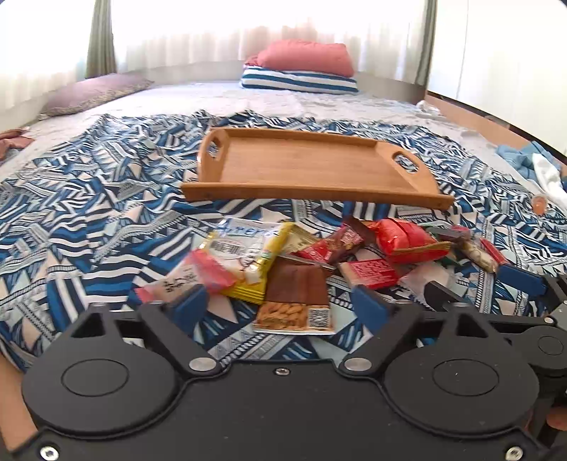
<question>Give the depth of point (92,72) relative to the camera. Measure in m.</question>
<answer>Looks like 1.134 meters.</answer>
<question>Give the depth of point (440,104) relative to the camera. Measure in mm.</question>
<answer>I'd say 1301 millimeters.</answer>
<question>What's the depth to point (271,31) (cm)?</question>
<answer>Maybe 136.3 centimeters.</answer>
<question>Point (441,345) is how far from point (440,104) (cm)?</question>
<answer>Estimated: 173.3 centimeters.</answer>
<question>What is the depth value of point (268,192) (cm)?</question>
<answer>It's about 29.4 centimeters away.</answer>
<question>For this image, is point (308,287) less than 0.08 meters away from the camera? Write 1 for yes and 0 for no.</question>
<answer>0</answer>
